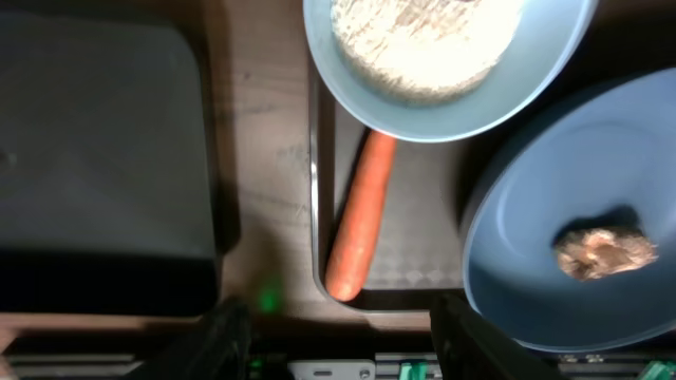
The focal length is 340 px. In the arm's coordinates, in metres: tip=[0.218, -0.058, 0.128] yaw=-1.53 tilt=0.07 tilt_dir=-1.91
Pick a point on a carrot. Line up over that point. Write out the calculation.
Carrot: pixel (360, 225)
Going straight down, the gripper lands at: (326, 144)
Gap right in the image ≈ 0.021 m
Gap up in the image ≈ -0.049 m
Image right, in the arm's axes = (cos(yaw), sin(yaw)) = (cos(-1.53), sin(-1.53)) = (0.041, -0.999)
Image up, in the arm's axes = (-sin(yaw), cos(yaw)) = (0.999, 0.041)
Move = gap right × image right + gap up × image up = 0.021 × (0.041, -0.999) + (-0.049) × (0.999, 0.041) = (-0.048, -0.023) m
New position = tip + move = (0.218, -0.058) + (-0.048, -0.023) = (0.170, -0.081) m
Length of the move = √((-0.048)² + (-0.023)²) = 0.053 m
Lined up before the move (within 0.02 m)? 0.053 ≥ 0.02, so no
